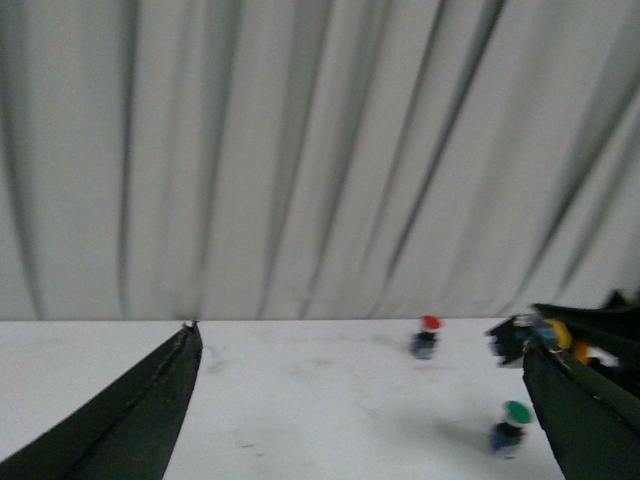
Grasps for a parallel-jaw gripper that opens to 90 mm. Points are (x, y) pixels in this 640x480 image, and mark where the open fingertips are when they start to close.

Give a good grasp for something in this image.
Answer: [[490, 414], [532, 441]]

